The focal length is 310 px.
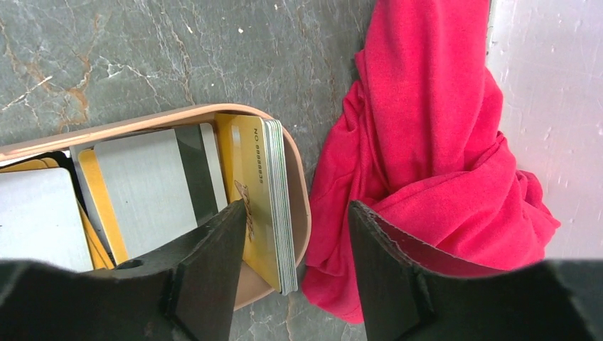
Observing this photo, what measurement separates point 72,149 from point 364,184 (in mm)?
157

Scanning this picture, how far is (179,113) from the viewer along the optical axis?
12.4 cm

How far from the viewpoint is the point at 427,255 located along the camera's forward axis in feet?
0.27

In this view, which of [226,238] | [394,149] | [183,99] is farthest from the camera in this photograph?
[394,149]

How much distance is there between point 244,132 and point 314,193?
81mm

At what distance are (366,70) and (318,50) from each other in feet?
0.11

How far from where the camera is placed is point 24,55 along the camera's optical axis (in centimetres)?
13.1

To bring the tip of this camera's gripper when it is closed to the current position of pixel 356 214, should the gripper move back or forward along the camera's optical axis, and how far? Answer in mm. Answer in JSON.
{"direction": "back", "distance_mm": 18}

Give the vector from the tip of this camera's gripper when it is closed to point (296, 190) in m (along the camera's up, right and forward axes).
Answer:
(0.007, 0.000, 0.009)

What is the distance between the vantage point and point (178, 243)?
9.2 centimetres

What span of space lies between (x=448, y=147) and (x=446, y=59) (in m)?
0.05

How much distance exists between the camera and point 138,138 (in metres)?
0.14

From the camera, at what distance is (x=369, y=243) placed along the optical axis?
4.24 inches

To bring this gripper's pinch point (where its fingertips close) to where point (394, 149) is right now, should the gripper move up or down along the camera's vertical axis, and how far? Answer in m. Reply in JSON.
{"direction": "up", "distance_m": 0.030}

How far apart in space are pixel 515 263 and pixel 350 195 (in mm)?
96

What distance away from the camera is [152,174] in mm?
148

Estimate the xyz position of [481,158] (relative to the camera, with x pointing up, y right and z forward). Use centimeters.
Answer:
(0.7, 9.9, 16.7)

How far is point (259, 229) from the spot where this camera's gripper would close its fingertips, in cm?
2.2

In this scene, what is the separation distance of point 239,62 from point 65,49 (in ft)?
0.27

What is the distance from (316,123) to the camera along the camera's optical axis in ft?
0.67

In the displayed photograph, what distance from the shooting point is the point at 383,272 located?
0.293 ft

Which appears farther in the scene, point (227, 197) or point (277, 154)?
point (227, 197)

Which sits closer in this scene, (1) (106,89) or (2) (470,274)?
(2) (470,274)

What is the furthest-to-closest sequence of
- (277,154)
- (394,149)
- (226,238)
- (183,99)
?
(394,149) → (183,99) → (277,154) → (226,238)

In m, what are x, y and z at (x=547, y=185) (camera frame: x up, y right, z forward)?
(-0.012, 0.212, 0.261)

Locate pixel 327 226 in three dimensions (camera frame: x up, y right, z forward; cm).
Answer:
(-3.7, 1.8, 20.6)

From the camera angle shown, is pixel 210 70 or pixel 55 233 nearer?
pixel 55 233
